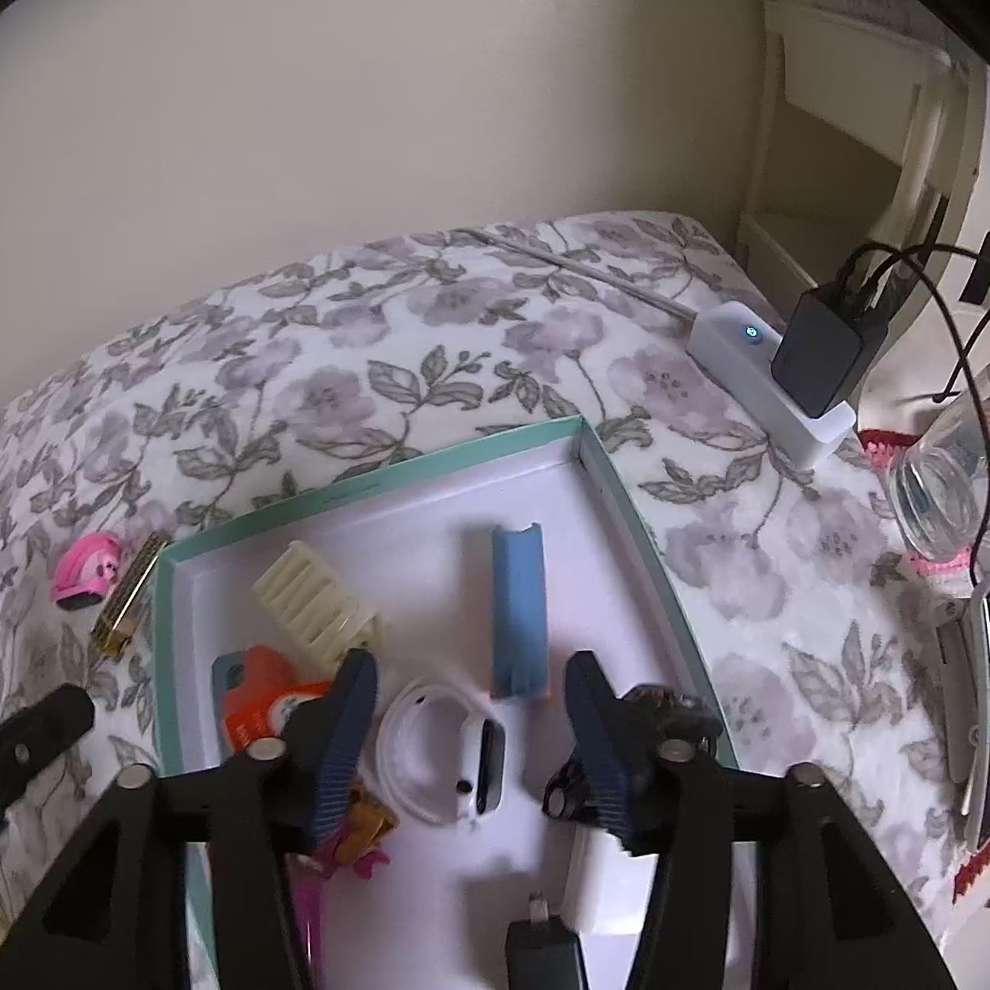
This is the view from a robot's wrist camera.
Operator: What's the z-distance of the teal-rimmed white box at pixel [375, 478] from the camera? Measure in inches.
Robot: About 8 in
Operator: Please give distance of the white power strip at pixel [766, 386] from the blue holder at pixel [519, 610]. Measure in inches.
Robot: About 8 in
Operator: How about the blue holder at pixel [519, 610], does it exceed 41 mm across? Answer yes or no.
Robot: No
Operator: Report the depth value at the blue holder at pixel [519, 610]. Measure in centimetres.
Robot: About 16 cm
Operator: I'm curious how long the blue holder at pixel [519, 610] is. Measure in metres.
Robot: About 0.06 m
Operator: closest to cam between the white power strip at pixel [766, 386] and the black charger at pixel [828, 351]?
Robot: The black charger
